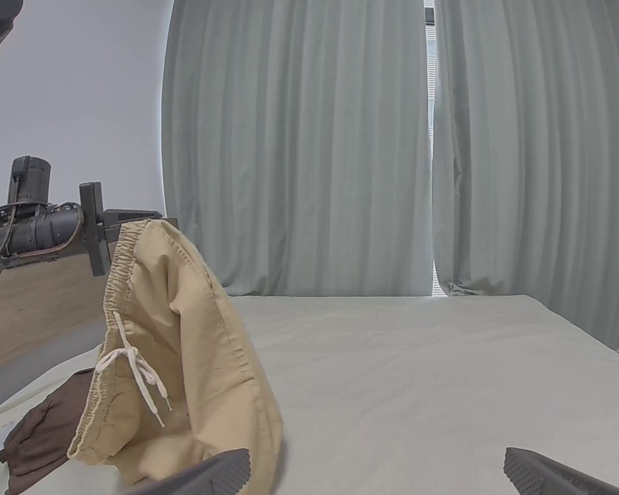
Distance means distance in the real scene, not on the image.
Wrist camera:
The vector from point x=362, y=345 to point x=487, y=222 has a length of 0.932 metres.
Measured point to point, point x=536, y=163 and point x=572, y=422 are 1.301 metres apart.
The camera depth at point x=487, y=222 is 1.208 metres.
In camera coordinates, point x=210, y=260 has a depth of 1.656 metres.
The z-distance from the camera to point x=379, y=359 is 0.703 metres.
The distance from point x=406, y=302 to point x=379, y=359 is 0.597 metres.
